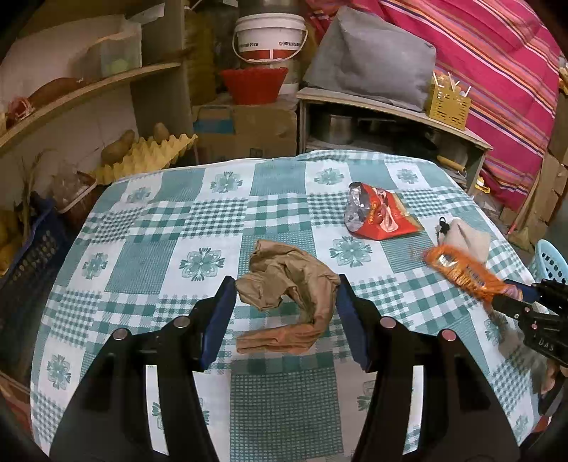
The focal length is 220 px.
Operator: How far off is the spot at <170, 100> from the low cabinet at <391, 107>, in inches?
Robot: 28.8 inches
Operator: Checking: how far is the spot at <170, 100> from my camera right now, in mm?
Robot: 559 millimetres
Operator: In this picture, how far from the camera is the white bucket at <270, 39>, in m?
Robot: 0.607 metres
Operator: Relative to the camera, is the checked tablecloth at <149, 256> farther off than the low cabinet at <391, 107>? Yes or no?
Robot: no
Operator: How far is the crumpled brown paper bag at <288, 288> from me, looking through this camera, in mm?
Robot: 97 millimetres
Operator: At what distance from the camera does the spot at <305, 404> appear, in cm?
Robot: 11.8 centimetres
